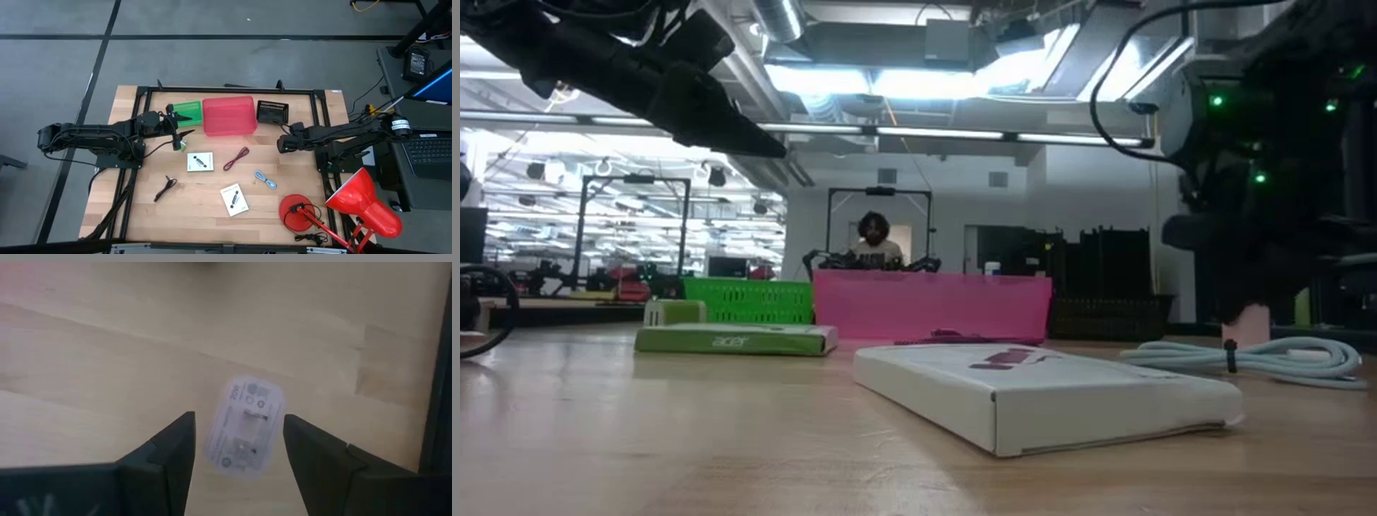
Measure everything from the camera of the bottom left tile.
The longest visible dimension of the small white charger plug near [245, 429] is 56 mm.
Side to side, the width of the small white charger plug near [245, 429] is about 35 mm.
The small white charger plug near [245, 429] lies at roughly 134 mm from the camera.
